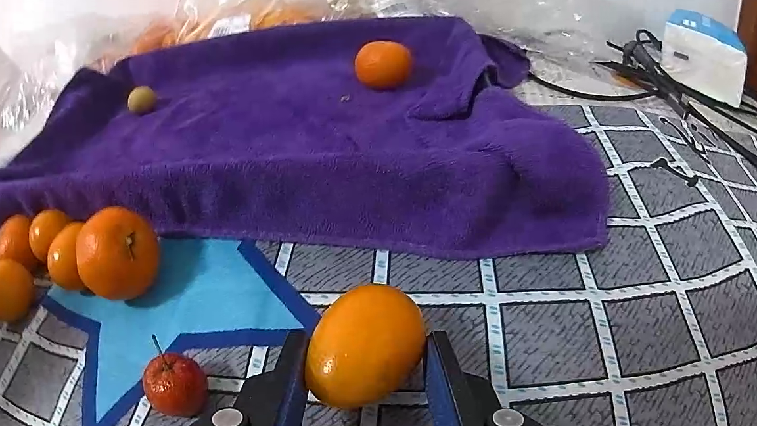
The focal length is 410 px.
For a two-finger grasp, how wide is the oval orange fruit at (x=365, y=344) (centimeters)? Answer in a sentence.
A gripper closing on the oval orange fruit at (x=365, y=344) needs an opening of about 3.8 centimeters.

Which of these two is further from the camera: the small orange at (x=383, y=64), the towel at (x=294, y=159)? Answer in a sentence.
Depth comparison of the small orange at (x=383, y=64) and the towel at (x=294, y=159): the farther is the small orange.

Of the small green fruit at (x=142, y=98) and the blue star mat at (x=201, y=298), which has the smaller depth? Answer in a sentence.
In the depth comparison of the small green fruit at (x=142, y=98) and the blue star mat at (x=201, y=298), the closer one is the blue star mat.

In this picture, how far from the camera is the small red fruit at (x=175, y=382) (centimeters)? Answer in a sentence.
The distance between the lens and the small red fruit at (x=175, y=382) is 11.7 centimeters.

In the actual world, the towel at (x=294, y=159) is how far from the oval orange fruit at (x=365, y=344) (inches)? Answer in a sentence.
The actual distance between the towel at (x=294, y=159) and the oval orange fruit at (x=365, y=344) is close to 3.4 inches.

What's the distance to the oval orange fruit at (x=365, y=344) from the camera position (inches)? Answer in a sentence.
The camera sees the oval orange fruit at (x=365, y=344) at a depth of 4.0 inches.

